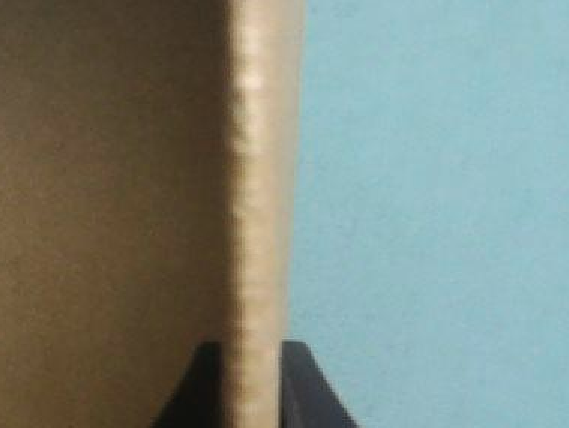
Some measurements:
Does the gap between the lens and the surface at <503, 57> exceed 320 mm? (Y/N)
Y
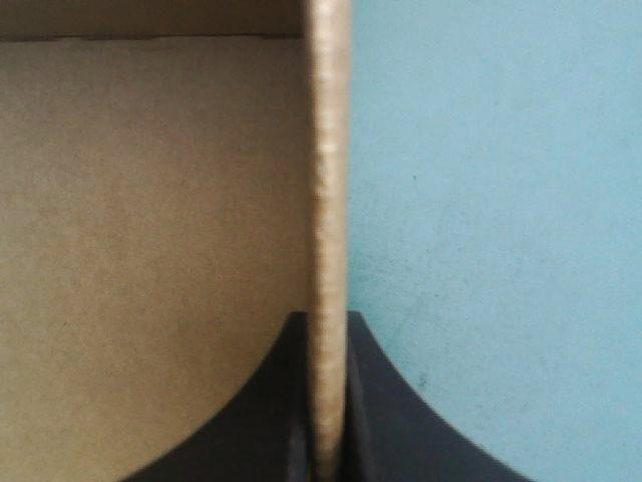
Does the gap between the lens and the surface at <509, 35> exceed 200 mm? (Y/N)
Y
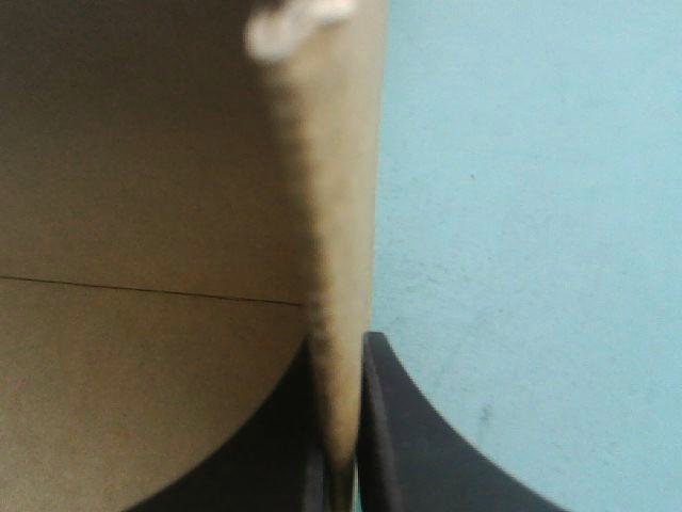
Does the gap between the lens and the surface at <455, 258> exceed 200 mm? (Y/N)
Y
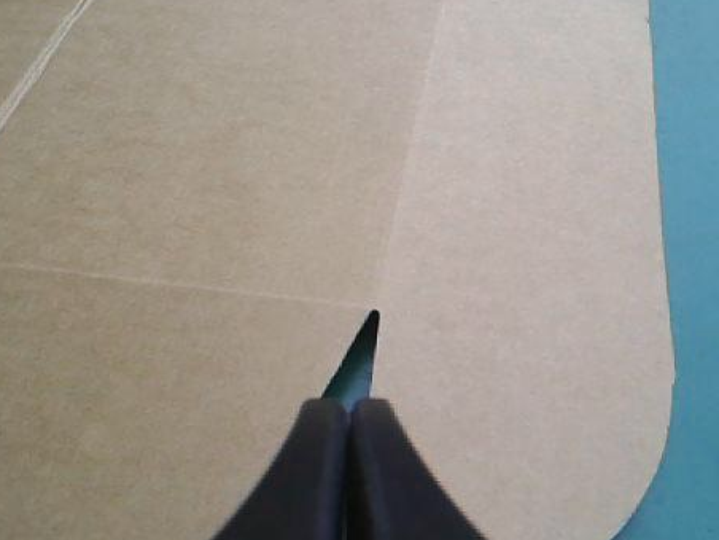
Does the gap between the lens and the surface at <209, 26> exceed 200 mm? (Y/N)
Y
